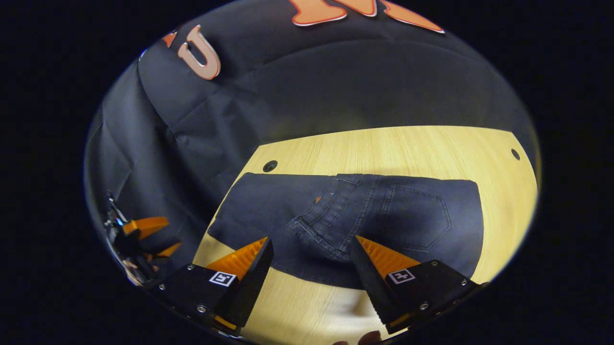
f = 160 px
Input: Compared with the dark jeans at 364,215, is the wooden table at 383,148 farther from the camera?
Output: yes
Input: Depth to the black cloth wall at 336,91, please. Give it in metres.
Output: 0.356 metres from the camera.
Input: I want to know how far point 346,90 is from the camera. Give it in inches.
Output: The camera is 13.5 inches from point 346,90.
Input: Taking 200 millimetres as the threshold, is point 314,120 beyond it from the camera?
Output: yes
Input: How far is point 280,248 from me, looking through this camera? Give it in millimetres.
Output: It's roughly 249 millimetres from the lens.
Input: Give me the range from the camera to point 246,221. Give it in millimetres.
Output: Somewhere near 336 millimetres.
